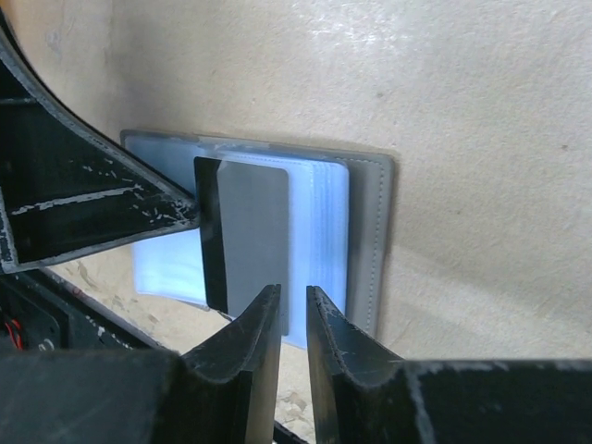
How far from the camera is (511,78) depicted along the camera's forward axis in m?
0.138

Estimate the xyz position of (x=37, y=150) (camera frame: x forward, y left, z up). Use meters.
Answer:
(0.156, 0.101, 0.028)

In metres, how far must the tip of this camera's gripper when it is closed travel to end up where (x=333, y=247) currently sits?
0.040

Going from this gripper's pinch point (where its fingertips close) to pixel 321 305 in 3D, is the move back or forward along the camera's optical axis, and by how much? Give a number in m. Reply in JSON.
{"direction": "back", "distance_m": 0.031}

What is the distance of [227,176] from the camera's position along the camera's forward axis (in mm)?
194

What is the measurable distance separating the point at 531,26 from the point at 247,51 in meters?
0.114

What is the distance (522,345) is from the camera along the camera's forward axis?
0.535 feet

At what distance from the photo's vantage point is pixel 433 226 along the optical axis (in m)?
0.166

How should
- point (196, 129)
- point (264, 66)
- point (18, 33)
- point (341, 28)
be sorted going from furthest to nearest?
point (18, 33), point (196, 129), point (264, 66), point (341, 28)

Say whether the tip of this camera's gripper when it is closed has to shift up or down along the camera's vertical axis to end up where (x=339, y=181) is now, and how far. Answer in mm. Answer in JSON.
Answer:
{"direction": "up", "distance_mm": 45}

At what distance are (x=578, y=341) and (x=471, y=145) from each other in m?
0.086

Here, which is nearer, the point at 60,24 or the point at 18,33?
the point at 60,24

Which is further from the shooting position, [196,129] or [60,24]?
[60,24]

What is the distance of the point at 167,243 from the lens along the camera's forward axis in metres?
0.229

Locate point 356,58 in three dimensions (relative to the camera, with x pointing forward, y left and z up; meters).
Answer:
(0.162, -0.024, 0.066)

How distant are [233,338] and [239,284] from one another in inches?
4.74

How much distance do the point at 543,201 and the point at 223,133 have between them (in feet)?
0.475

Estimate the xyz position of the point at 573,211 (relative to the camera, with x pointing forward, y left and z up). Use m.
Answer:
(0.141, -0.098, 0.004)

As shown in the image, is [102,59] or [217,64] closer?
[217,64]

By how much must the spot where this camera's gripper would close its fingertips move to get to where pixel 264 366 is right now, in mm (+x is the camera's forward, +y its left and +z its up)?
(-63, 5, -2)

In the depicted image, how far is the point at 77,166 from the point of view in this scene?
16.5 cm

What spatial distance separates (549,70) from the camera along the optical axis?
0.435 ft

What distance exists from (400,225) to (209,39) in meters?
0.125

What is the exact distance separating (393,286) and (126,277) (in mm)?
192

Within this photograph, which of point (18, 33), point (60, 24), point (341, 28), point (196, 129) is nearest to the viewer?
point (341, 28)

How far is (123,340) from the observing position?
0.995 ft

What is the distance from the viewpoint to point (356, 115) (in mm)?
168
